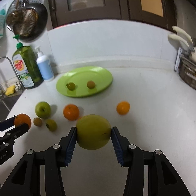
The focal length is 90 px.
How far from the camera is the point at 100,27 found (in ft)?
1.085

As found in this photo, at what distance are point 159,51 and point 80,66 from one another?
448 mm

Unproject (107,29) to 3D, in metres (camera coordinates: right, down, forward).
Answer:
(0.045, -0.313, 0.336)

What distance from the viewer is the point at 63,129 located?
0.212 meters

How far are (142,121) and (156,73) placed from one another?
0.321m

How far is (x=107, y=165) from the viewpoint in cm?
14.2

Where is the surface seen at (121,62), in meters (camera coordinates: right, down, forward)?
(0.117, -0.182, 0.434)

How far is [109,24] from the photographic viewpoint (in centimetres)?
32.1

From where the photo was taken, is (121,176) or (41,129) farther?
(41,129)

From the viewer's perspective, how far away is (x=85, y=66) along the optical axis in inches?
17.00

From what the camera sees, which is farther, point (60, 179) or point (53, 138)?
point (53, 138)

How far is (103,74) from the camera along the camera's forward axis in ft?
1.218

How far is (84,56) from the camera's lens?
429mm

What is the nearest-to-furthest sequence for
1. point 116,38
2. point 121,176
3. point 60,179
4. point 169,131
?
1. point 60,179
2. point 121,176
3. point 169,131
4. point 116,38

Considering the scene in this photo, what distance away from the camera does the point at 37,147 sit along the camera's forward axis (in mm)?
168

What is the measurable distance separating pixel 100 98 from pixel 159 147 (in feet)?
0.711

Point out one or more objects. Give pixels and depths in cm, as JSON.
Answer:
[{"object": "yellow-green fruit", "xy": [93, 132], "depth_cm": 10.2}]

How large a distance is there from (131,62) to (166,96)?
0.251 meters
